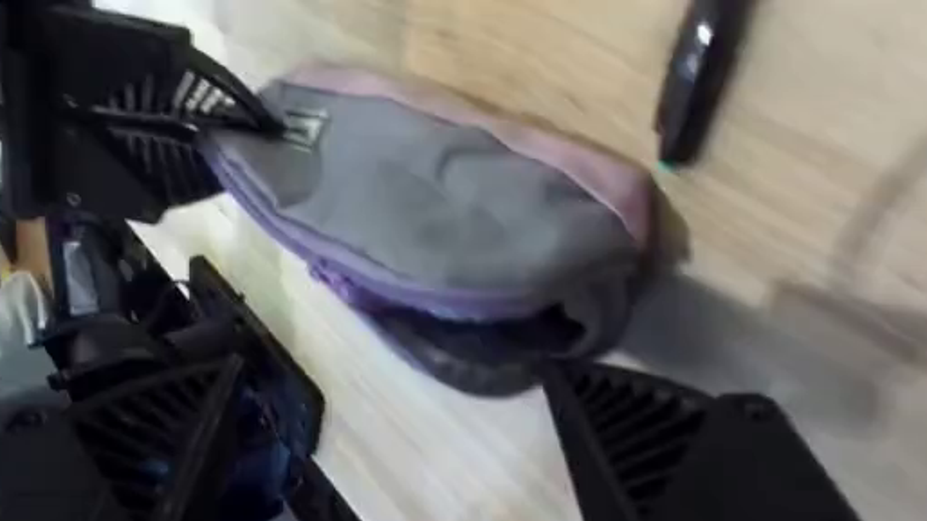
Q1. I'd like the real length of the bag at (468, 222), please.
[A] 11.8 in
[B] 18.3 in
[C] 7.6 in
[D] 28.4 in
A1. [C] 7.6 in

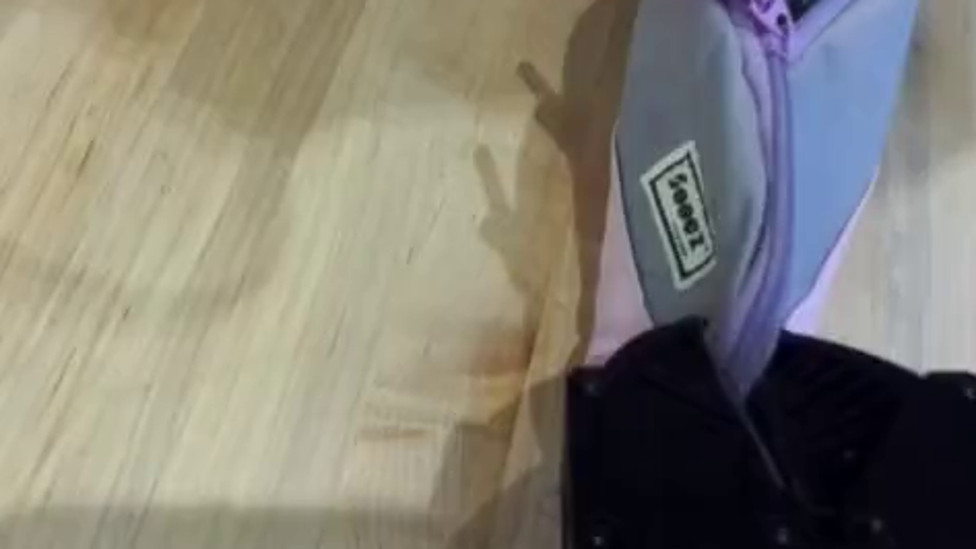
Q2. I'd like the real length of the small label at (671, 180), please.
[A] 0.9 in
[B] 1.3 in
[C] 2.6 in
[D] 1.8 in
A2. [B] 1.3 in

